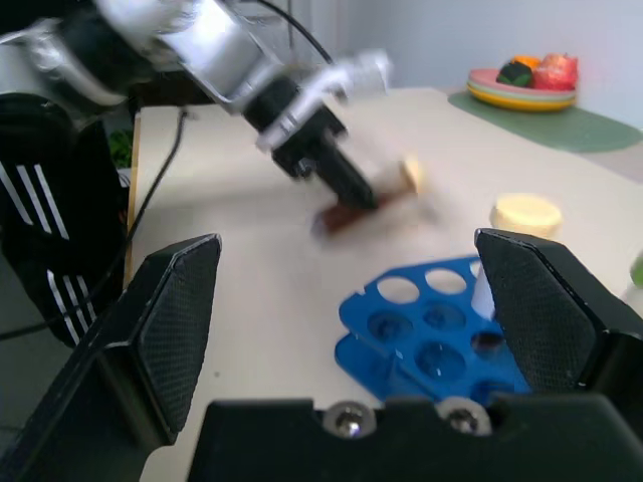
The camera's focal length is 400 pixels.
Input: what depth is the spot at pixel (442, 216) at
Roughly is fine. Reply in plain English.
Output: In camera coordinates, the spot at pixel (442, 216) has a depth of 41 centimeters.
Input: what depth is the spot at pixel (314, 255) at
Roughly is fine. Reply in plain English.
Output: In camera coordinates, the spot at pixel (314, 255) has a depth of 35 centimeters.
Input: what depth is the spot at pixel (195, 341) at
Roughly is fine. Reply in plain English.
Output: In camera coordinates, the spot at pixel (195, 341) has a depth of 8 centimeters.
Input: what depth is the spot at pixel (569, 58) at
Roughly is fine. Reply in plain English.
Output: In camera coordinates, the spot at pixel (569, 58) has a depth of 69 centimeters.
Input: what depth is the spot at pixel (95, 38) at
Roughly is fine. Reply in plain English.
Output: In camera coordinates, the spot at pixel (95, 38) has a depth of 25 centimeters.
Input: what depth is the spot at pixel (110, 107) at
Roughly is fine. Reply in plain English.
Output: In camera coordinates, the spot at pixel (110, 107) has a depth of 29 centimeters.
